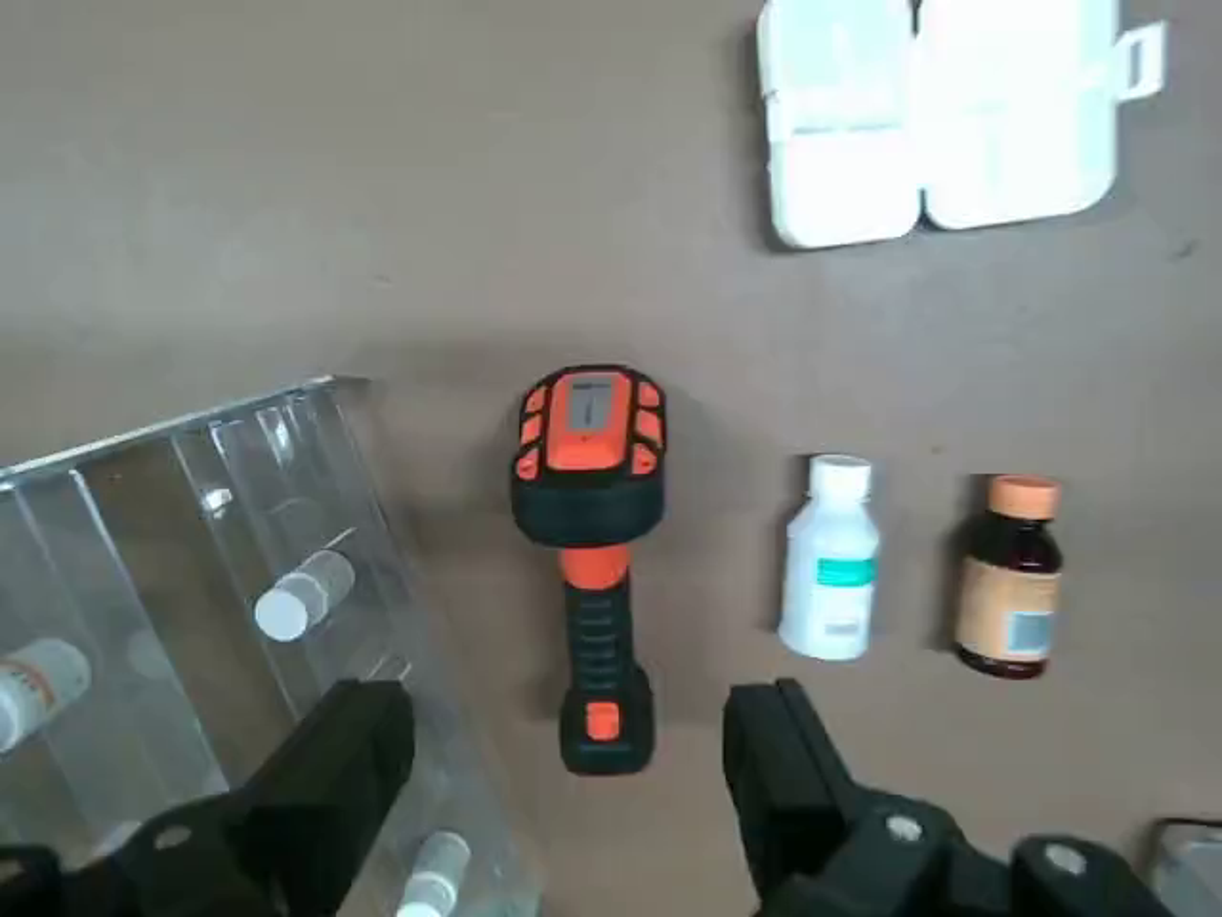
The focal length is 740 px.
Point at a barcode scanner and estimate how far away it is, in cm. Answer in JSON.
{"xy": [587, 554], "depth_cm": 32.7}
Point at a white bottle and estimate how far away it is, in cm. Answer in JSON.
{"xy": [831, 558], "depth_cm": 36.5}
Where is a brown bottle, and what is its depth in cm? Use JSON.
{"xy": [1005, 579], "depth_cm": 36.5}
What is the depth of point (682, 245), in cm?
37.4
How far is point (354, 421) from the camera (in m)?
0.404
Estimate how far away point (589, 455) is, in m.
0.318
